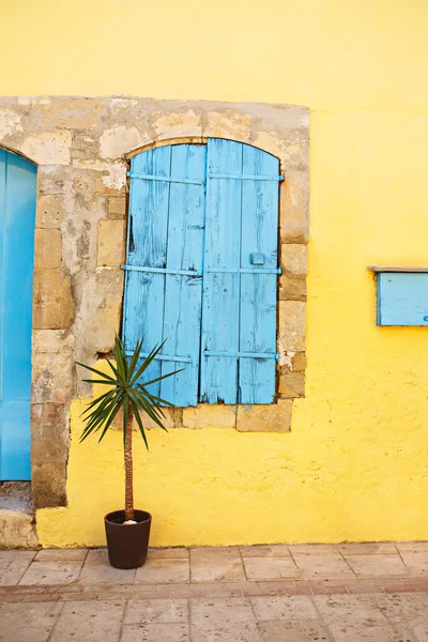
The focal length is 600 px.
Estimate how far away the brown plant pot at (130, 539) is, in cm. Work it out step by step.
Opposite edges: (124, 510), (124, 569)
Physical size ~ 35.8 cm
Size in the image = 569 - 510 = 59 px
Depth = focal length * physical size / size in the image = 600 * 35.8 / 59 = 364.1 cm
